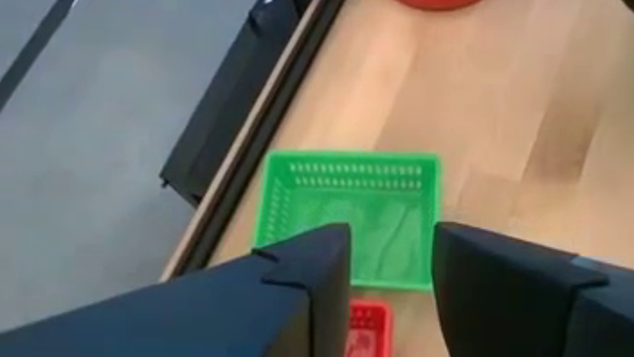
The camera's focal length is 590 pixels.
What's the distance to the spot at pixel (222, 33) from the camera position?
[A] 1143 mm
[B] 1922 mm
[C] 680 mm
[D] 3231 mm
B
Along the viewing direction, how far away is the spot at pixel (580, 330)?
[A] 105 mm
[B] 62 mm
B
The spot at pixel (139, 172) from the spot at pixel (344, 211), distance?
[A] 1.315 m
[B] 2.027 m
A
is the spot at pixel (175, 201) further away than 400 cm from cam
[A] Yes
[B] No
B
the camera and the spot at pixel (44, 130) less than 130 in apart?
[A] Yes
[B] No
A
